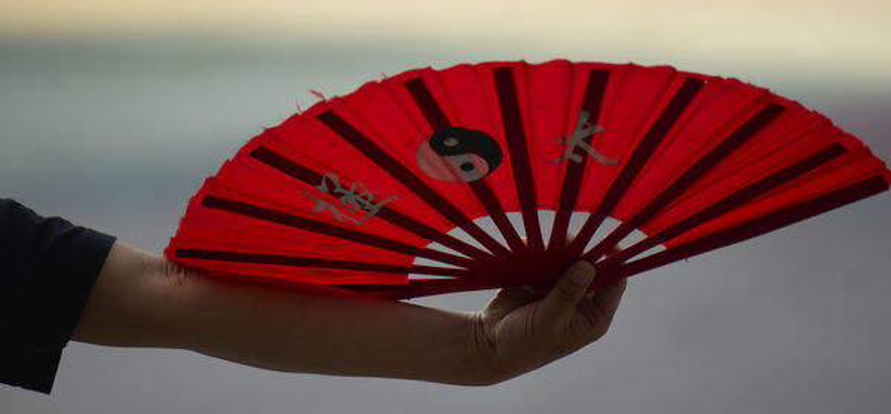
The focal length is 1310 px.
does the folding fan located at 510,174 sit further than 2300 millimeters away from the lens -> no
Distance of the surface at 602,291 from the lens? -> approximately 115.8 centimeters
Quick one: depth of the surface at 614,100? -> approximately 104.5 centimeters
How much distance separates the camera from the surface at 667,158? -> approximately 108.8 centimeters
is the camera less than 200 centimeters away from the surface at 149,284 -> yes
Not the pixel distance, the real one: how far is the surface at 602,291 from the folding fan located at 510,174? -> approximately 13.9 centimeters
